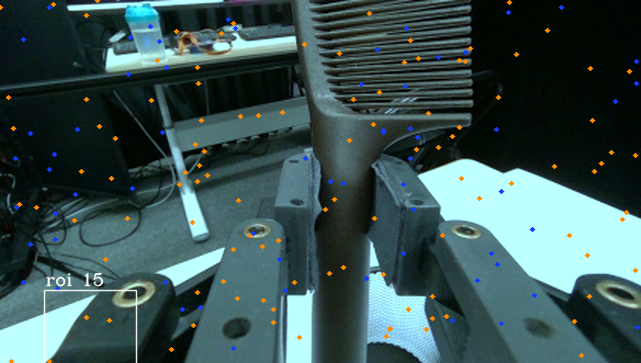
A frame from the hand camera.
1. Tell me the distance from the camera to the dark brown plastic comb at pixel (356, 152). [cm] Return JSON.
{"result_cm": 9.6}
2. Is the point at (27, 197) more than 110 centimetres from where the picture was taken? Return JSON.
{"result": true}
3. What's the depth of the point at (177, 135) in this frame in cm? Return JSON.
{"result_cm": 151.2}
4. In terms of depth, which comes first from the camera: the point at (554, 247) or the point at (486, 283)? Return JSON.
{"result": "point at (486, 283)"}
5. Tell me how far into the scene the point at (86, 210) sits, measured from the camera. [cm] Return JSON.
{"result_cm": 158.7}
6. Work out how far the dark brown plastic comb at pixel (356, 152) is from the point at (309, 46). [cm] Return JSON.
{"result_cm": 3.6}
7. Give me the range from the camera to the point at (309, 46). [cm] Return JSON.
{"result_cm": 10.0}
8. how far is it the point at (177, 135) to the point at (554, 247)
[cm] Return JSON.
{"result_cm": 149.1}
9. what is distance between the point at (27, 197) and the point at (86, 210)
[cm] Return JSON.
{"result_cm": 23.3}
